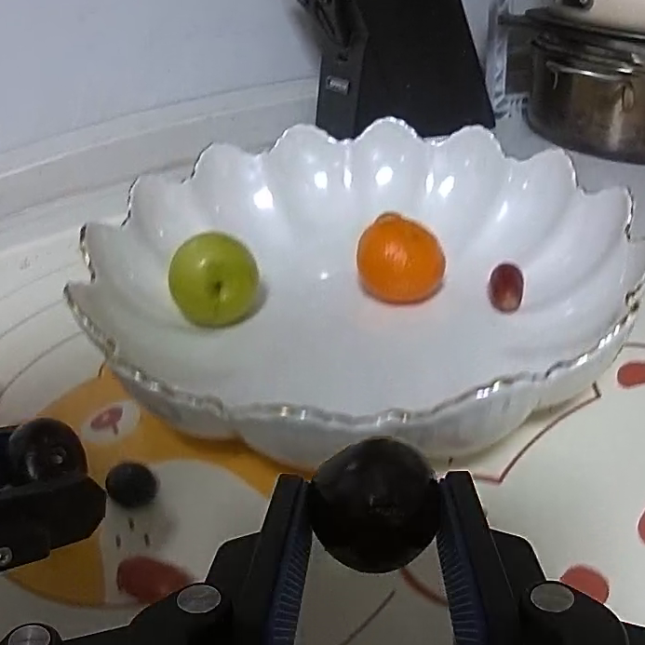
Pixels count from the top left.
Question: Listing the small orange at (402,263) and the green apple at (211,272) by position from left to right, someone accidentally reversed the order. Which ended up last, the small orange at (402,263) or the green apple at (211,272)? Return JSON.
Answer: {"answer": "the green apple"}

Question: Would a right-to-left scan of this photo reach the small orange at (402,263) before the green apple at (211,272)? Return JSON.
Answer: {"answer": "yes"}

